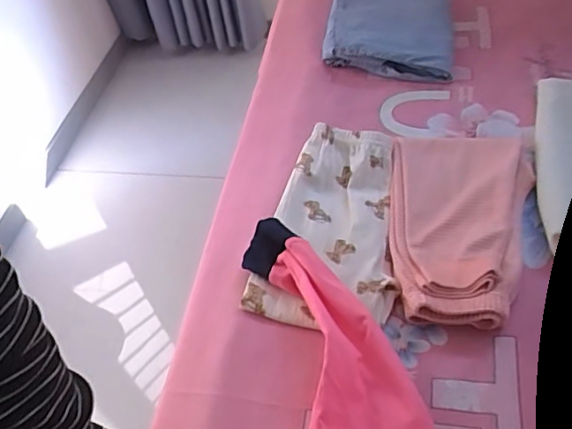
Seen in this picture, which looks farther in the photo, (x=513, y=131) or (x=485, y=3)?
(x=485, y=3)

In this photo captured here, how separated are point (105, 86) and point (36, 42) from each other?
0.718 feet

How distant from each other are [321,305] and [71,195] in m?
1.213

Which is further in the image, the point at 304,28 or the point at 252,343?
the point at 304,28

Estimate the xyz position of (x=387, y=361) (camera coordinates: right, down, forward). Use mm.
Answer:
(95, 137, 497)

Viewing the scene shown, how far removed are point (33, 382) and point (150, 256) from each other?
1.478 m

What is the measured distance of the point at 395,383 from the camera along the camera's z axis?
486 mm

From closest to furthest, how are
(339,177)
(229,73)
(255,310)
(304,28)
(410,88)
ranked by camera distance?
1. (255,310)
2. (339,177)
3. (410,88)
4. (304,28)
5. (229,73)

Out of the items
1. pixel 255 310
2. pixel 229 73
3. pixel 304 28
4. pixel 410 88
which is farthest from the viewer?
pixel 229 73

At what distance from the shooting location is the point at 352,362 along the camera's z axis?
0.495 m

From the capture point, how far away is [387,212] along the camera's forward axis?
0.620m

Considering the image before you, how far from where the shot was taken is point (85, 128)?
149.4 cm

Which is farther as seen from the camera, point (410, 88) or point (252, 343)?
point (410, 88)

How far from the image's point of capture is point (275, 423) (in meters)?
0.491

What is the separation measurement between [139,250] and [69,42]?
2.085 feet

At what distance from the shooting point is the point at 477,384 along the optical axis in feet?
1.617

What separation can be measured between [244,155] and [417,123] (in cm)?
24.0

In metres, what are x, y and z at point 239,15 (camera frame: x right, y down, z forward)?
(-0.145, -0.623, 1.673)

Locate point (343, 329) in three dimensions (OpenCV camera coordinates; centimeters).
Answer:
(5.5, 11.0, 51.1)

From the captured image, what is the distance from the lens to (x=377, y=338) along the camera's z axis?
508 mm

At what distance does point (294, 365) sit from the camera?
1.718 ft

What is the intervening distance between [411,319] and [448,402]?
0.085 metres

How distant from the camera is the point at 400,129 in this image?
732 mm
